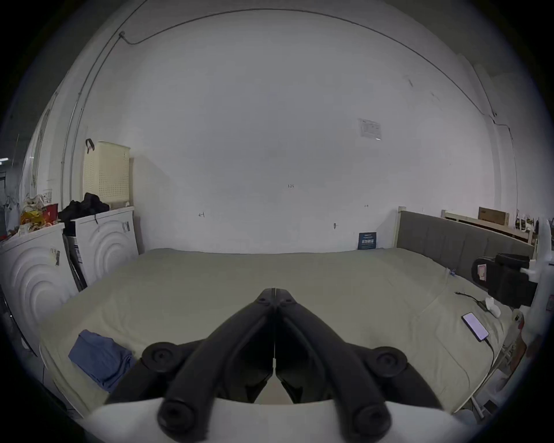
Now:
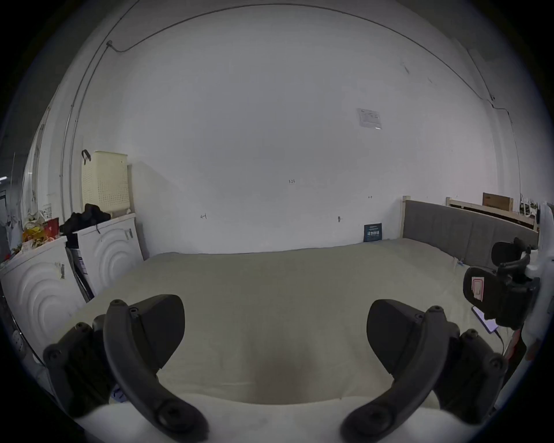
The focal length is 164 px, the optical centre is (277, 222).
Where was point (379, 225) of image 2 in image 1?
[374, 234]
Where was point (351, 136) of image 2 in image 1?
[351, 145]
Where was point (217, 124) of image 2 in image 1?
[221, 124]
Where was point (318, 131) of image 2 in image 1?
[320, 138]
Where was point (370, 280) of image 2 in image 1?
[362, 285]
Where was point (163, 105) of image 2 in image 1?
[170, 101]
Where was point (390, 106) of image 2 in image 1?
[392, 118]
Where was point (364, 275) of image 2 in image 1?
[356, 281]
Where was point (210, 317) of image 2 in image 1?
[203, 313]
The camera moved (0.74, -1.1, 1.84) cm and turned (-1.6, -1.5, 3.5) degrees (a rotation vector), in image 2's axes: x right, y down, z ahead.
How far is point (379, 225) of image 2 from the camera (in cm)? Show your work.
In image 1: (374, 234)
Lens distortion: too large to triangulate
Estimated depth ≈ 115.6 cm
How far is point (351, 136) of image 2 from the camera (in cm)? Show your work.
In image 1: (351, 145)
Lens distortion: too large to triangulate
Estimated depth ≈ 102.4 cm
